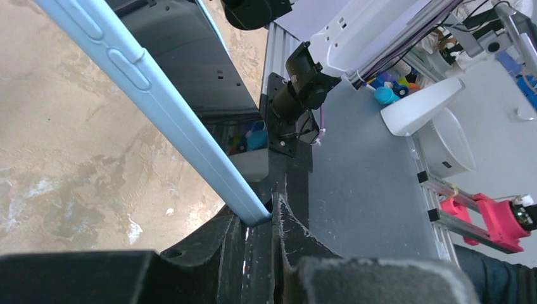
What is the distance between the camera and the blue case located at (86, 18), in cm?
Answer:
6.4 cm.
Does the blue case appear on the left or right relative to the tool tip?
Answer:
Left.
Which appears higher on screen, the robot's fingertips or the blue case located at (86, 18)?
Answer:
The blue case located at (86, 18).
